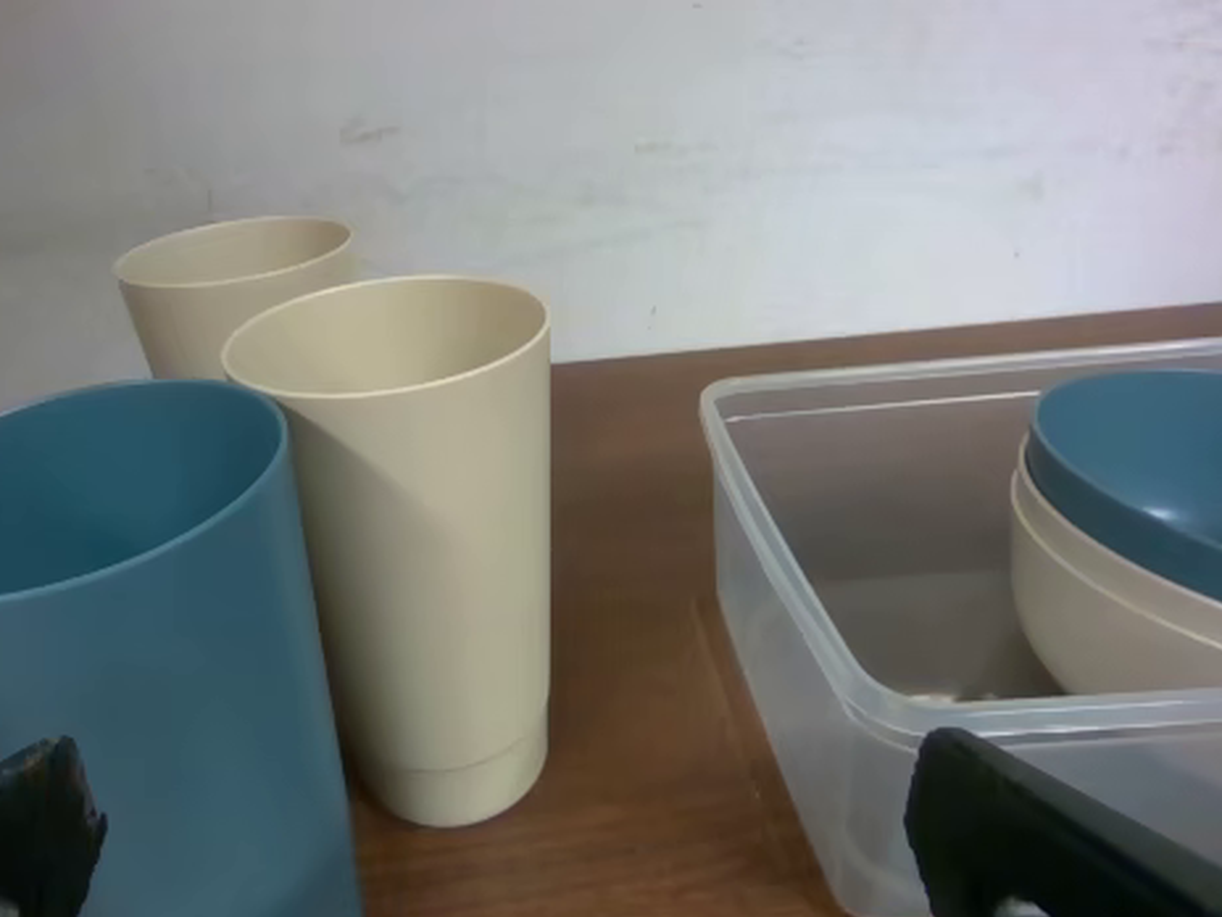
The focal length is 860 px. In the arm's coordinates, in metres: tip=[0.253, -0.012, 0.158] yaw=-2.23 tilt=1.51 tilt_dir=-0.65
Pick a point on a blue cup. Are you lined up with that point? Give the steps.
Blue cup: pixel (61, 607)
Going straight down, the gripper lands: below the image
Gap right in the image ≈ -0.077 m
Gap up in the image ≈ 0.048 m
Image right, in the arm's axes = (cos(yaw), sin(yaw)) = (cos(-2.23), sin(-2.23)) = (-0.612, -0.790)
Image up, in the arm's axes = (-sin(yaw), cos(yaw)) = (0.790, -0.612)
Move = gap right × image right + gap up × image up = -0.077 × (-0.612, -0.790) + 0.048 × (0.790, -0.612) = (0.085, 0.031) m
New position = tip + move = (0.253, -0.012) + (0.085, 0.031) = (0.338, 0.019) m
Length of the move = √(0.085² + 0.031²) = 0.090 m
Lined up (within 0.02 m)? 0.090 ≥ 0.02, so no
